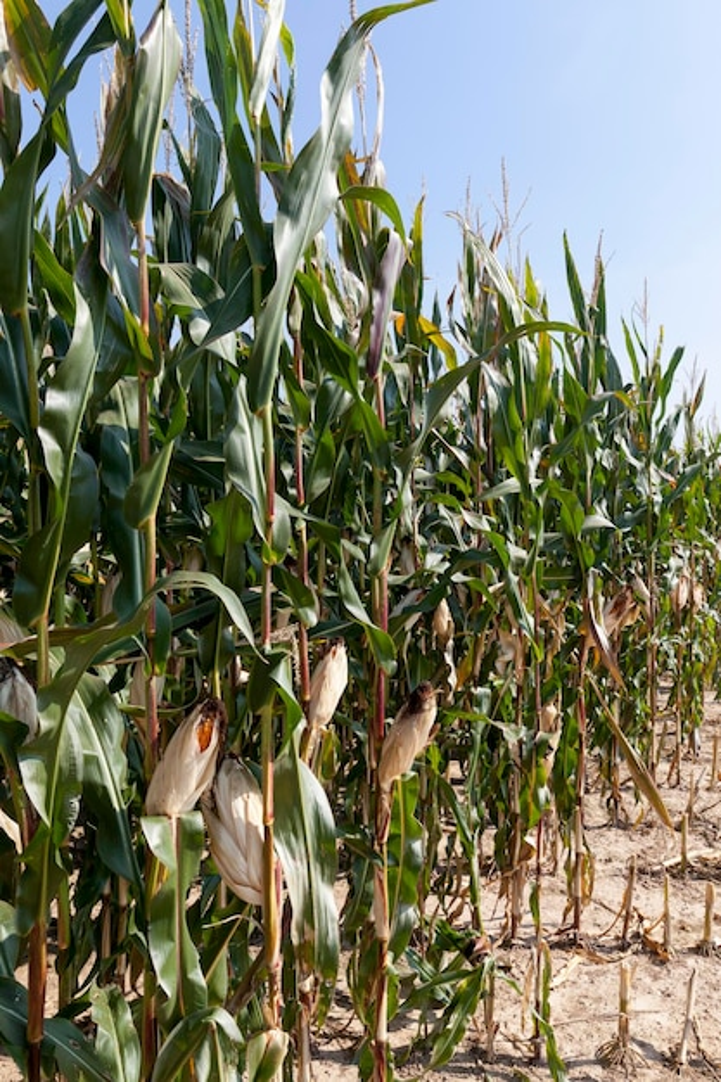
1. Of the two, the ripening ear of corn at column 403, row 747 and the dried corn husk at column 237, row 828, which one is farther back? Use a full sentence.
Comparing how far the ripening ear of corn at column 403, row 747 and the dried corn husk at column 237, row 828 are from the camera, the farther is the ripening ear of corn.
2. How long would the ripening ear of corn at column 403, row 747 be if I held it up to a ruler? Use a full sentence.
Judging from the image, the ripening ear of corn at column 403, row 747 is about 0.28 m long.
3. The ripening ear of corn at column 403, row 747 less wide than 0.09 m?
Yes
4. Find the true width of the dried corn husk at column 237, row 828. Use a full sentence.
From the image, the width of the dried corn husk at column 237, row 828 is estimated at 0.08 m.
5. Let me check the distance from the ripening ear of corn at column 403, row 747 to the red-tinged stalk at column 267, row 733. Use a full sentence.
The ripening ear of corn at column 403, row 747 and the red-tinged stalk at column 267, row 733 sit about 0.37 m from each other.
